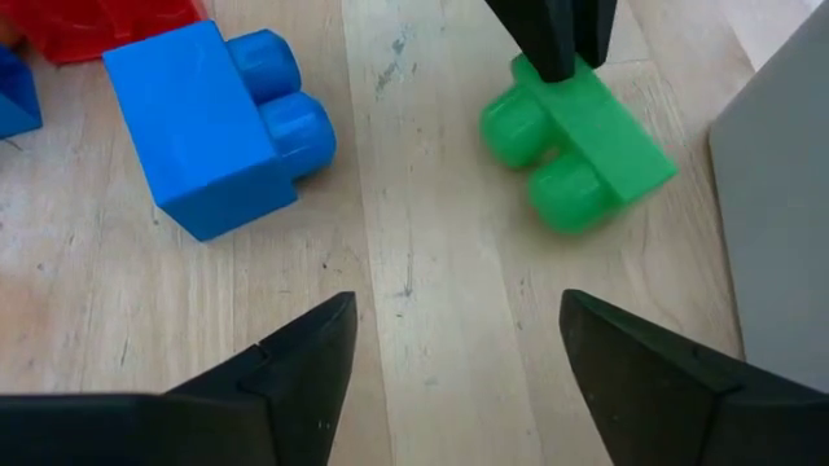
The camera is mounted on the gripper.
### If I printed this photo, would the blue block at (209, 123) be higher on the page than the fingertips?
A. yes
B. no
A

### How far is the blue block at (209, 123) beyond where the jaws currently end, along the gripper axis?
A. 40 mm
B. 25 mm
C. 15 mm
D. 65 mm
A

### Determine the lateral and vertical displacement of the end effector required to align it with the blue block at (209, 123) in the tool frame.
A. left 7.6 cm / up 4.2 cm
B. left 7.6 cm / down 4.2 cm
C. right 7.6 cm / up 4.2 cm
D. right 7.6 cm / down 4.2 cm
A

